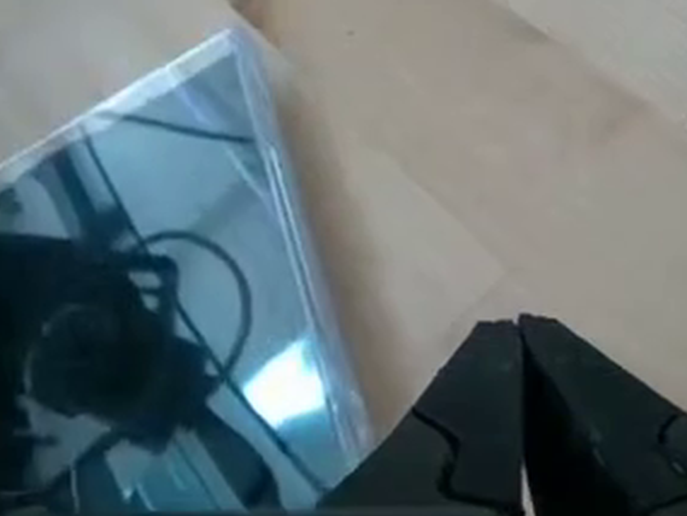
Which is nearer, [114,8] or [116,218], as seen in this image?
[116,218]

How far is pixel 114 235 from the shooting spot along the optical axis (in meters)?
0.213

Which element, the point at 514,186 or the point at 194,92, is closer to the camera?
the point at 514,186

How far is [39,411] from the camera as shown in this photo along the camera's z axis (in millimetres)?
202

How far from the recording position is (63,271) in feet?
0.708

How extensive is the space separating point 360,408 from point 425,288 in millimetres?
28

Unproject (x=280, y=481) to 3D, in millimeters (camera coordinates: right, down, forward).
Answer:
(-12, 45, 165)

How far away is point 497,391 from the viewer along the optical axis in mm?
81

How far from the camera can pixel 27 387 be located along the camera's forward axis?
20.7 cm

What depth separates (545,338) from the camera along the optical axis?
0.313ft

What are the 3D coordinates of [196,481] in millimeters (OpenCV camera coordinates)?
(-30, 47, 174)

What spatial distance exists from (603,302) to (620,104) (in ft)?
0.143

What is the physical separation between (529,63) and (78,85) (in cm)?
14.5

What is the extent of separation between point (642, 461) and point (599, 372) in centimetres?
2.0

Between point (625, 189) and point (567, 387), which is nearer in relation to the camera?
point (567, 387)

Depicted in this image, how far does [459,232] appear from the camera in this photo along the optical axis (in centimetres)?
16.7

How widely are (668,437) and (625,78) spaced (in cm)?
11.1

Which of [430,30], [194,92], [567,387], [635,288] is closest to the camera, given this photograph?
[567,387]

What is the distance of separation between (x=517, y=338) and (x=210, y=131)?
0.136 meters

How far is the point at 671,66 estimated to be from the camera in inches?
6.14

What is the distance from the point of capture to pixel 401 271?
17.1 cm

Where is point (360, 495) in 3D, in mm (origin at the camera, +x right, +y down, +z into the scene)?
(2, 18, 62)

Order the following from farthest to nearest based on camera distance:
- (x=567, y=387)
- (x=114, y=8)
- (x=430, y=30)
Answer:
(x=114, y=8) > (x=430, y=30) > (x=567, y=387)
